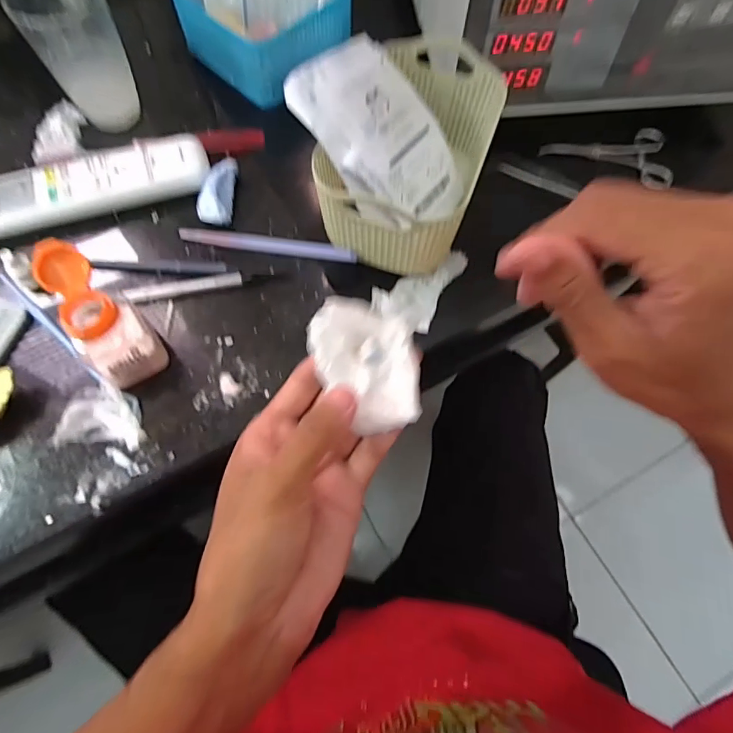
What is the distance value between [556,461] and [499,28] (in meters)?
0.909

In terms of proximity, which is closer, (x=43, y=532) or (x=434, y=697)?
(x=43, y=532)

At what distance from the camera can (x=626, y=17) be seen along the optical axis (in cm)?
36.2

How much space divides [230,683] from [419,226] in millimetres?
277

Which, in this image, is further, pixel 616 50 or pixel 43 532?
pixel 616 50

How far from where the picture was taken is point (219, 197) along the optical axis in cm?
35.6

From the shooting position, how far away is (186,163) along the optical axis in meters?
0.366

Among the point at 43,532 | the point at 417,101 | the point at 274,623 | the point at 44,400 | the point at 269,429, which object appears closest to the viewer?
the point at 274,623

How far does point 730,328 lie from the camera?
154mm

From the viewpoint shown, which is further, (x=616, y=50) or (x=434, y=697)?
(x=616, y=50)

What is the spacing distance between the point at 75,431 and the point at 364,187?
0.263 meters

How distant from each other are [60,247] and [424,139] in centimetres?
27.1

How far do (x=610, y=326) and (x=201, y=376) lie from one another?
10.22 inches

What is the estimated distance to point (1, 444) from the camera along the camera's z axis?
0.304 meters

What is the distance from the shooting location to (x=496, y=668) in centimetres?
36.8

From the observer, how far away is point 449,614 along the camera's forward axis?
1.526 feet

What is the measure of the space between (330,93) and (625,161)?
29.5 cm

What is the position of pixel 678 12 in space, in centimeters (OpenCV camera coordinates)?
(25.3, -28.7, 36.6)

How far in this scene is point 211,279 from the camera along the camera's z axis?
34.2 centimetres

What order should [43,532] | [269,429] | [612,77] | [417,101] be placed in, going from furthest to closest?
[612,77]
[417,101]
[43,532]
[269,429]

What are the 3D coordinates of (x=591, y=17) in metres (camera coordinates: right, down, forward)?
(0.179, -0.278, 0.359)

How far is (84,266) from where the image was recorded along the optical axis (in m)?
0.271

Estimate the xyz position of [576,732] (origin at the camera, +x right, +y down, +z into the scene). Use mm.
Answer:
(126, 219, 269)
